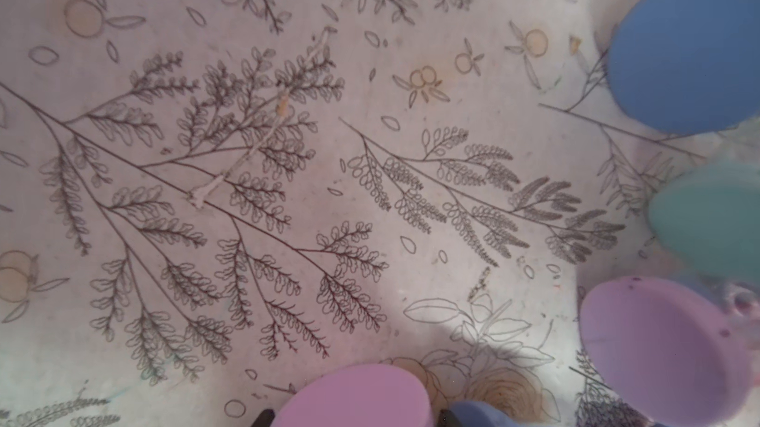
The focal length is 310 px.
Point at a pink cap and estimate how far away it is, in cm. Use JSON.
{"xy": [669, 355], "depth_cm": 8.8}
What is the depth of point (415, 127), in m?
0.098
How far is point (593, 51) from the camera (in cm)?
10.6
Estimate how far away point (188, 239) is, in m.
0.090
